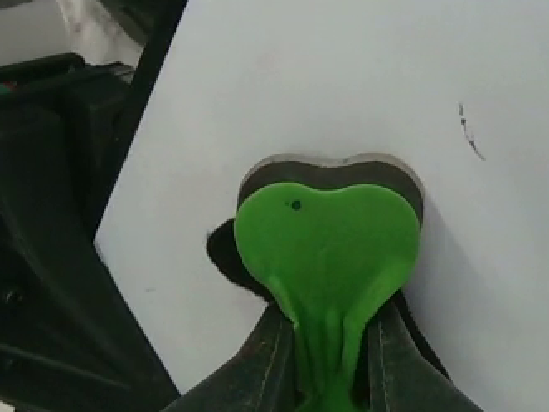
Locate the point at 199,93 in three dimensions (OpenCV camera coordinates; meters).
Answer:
(-0.015, -0.023, 0.141)

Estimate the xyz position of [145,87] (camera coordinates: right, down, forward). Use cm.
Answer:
(-2.8, -2.6, 15.0)

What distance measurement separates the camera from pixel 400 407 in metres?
0.085

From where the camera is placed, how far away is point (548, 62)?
0.104m

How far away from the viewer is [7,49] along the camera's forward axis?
18.9cm

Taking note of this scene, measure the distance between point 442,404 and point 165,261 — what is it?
10.1cm

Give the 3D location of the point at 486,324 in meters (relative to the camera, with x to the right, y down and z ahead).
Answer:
(0.043, 0.024, 0.127)

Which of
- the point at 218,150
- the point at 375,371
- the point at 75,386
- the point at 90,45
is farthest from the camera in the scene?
the point at 90,45

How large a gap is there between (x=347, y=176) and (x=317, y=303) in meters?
0.025

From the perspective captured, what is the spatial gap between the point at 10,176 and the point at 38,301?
0.047 m

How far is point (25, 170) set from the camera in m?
0.177

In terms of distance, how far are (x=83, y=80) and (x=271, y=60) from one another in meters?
0.090

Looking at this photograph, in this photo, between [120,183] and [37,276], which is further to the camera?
[37,276]

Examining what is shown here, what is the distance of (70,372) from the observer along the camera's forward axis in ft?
0.684

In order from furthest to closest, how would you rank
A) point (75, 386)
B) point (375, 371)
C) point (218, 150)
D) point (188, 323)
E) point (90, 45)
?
point (90, 45) > point (75, 386) > point (188, 323) > point (218, 150) > point (375, 371)

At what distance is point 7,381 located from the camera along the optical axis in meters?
0.216

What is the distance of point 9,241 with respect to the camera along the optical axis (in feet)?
0.624

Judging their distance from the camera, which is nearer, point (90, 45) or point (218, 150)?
point (218, 150)

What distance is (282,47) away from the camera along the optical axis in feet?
0.411

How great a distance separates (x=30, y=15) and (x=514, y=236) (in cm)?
14.4

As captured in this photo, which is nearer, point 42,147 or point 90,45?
point 42,147

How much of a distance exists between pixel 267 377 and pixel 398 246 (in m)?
0.036

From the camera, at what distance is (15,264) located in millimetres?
196
